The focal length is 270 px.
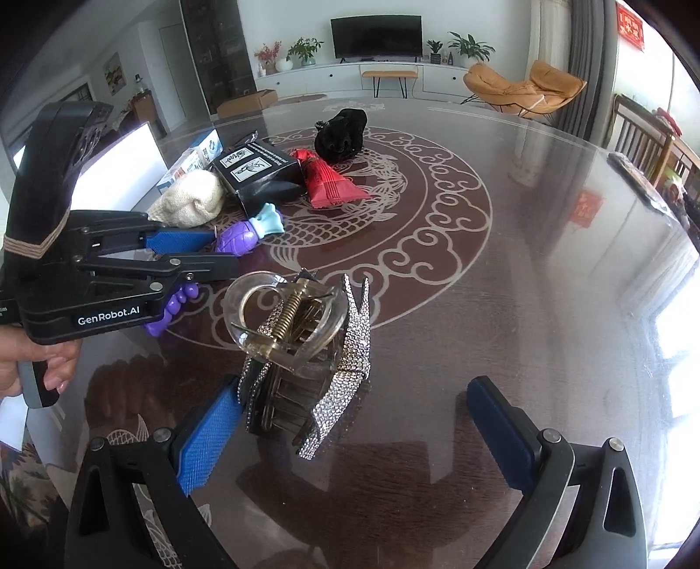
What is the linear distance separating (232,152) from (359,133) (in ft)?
0.435

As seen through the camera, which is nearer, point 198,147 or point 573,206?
point 573,206

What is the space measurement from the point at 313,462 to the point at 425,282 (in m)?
0.115

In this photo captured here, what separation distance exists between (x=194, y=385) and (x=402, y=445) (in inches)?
4.54

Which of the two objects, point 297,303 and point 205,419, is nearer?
point 205,419

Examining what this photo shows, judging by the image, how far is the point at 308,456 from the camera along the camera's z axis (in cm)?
10.3

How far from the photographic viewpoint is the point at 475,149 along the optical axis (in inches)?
10.17

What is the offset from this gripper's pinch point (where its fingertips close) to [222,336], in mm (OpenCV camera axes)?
(-79, -15, 16)

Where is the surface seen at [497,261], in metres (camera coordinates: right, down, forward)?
(0.094, -0.025, 0.159)

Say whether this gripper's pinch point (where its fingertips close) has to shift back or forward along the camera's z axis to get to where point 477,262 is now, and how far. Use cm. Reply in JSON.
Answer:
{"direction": "forward", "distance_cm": 3.1}

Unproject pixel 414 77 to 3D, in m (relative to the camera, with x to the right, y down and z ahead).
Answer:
(0.522, -1.953, 1.716)

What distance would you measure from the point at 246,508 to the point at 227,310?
0.093 metres

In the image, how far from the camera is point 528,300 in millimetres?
141

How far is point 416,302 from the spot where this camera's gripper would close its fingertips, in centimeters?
5.2

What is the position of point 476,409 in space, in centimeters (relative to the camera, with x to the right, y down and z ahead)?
(5.2, 4.7, 10.0)

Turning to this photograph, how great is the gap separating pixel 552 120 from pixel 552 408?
274.2cm

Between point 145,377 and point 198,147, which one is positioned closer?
point 145,377

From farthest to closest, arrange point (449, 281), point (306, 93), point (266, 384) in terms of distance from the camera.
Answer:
point (306, 93), point (449, 281), point (266, 384)

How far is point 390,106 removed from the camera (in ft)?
1.236

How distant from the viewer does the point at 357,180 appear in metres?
0.226

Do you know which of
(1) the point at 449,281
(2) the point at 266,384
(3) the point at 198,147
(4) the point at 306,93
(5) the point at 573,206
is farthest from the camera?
(4) the point at 306,93

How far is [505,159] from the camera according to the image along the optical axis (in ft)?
0.809

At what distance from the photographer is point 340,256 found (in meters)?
0.172

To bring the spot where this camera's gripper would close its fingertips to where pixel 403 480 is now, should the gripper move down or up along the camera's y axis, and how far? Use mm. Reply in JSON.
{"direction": "down", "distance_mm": 41}

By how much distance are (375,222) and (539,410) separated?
160 millimetres

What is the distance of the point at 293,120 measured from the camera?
0.368 meters

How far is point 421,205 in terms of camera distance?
0.197 metres
